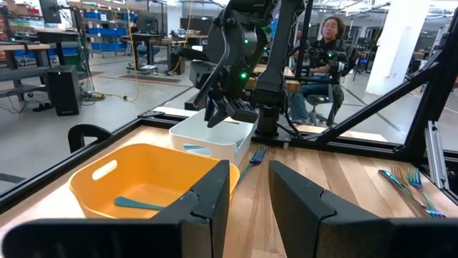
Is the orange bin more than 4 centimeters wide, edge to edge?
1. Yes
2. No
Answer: 1
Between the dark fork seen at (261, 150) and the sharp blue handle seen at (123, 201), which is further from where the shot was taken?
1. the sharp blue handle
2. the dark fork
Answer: 2
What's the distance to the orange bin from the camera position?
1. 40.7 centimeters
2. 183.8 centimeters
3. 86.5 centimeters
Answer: 1
